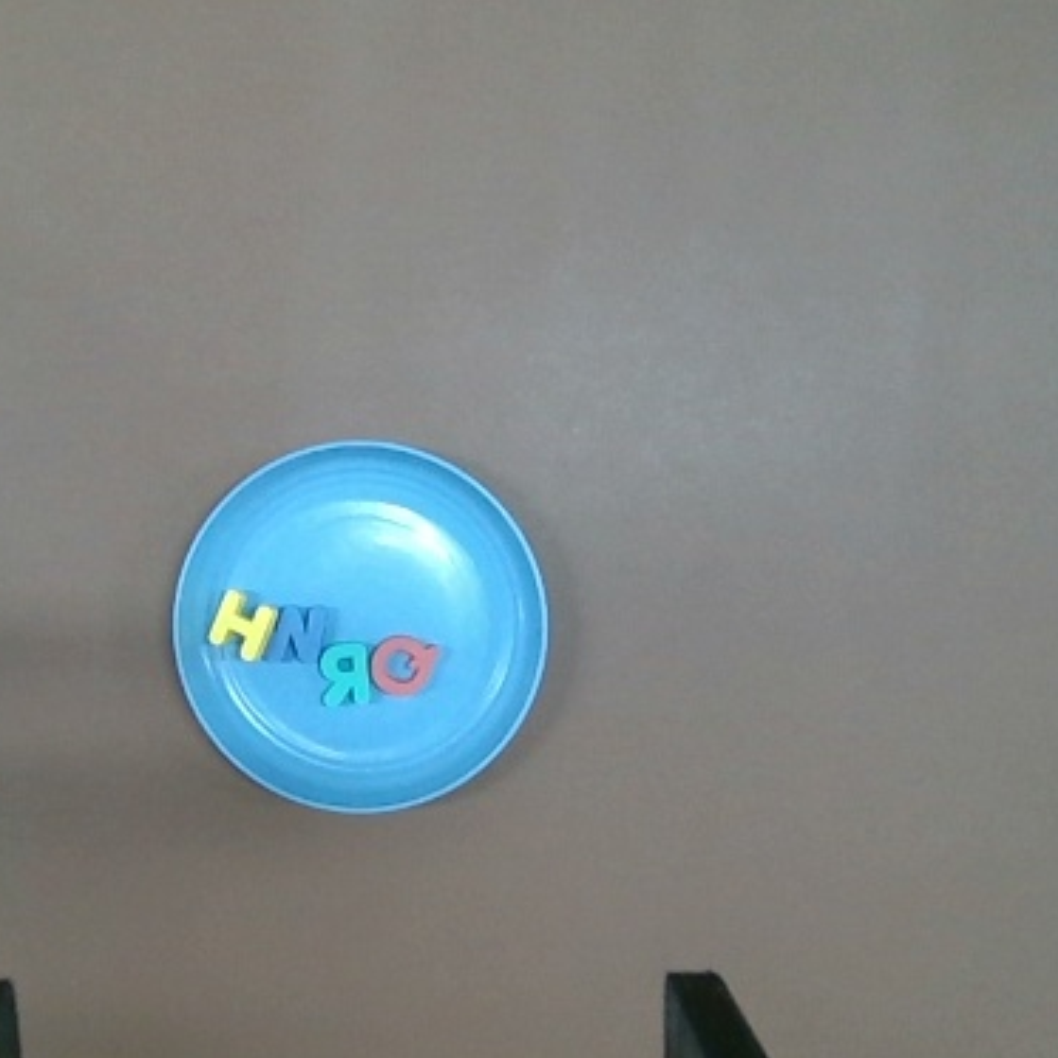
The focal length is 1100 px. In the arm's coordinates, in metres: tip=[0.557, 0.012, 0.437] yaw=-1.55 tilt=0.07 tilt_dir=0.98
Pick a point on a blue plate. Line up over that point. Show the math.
Blue plate: pixel (358, 614)
Spot straight below the gripper: (433, 639)
Gap right in the image ≈ -0.041 m
Gap up in the image ≈ 0.014 m
Image right, in the arm's axes = (cos(yaw), sin(yaw)) = (cos(-1.55), sin(-1.55)) = (0.021, -1.000)
Image up, in the arm's axes = (-sin(yaw), cos(yaw)) = (1.000, 0.021)
Move = gap right × image right + gap up × image up = -0.041 × (0.021, -1.000) + 0.014 × (1.000, 0.021) = (0.013, 0.041) m
Target = tip + move = (0.557, 0.012) + (0.013, 0.041) = (0.570, 0.053) m
Distance to move = √(0.013² + 0.041²) = 0.043 m
Lined up already (within 0.02 m)? 0.043 ≥ 0.02, so no
